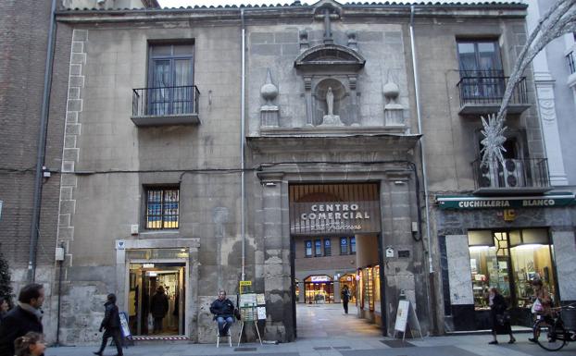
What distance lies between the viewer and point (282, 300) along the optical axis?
14.1m

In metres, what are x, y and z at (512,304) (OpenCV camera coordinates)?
(6.67, 3.77, 14.91)

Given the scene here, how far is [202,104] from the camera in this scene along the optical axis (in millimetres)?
15422

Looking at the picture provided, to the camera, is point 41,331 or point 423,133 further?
point 423,133

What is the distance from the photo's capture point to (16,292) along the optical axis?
1400 centimetres

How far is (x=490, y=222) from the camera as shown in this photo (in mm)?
14984

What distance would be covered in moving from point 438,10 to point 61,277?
14084 mm

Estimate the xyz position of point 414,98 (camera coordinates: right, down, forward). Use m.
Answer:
(3.94, -2.48, 15.66)

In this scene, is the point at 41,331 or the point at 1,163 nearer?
the point at 41,331

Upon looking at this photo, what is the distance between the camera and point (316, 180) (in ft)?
49.0

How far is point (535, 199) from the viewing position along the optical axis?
14.9m

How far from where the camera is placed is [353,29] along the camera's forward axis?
1611 cm

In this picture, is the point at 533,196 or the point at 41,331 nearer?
the point at 41,331

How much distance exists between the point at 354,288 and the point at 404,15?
70.3ft

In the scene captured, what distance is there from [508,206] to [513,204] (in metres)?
0.15

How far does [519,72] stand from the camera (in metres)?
14.3

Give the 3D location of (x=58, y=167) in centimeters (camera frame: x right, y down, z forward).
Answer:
(-679, -30, 1488)

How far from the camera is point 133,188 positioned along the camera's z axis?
14.9 m

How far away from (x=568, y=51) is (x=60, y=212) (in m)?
16.3

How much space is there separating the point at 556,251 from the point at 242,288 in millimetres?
9305

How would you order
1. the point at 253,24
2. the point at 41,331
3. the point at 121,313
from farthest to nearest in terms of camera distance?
the point at 253,24
the point at 121,313
the point at 41,331

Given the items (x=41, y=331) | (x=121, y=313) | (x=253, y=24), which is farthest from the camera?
(x=253, y=24)

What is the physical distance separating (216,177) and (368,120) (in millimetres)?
4935
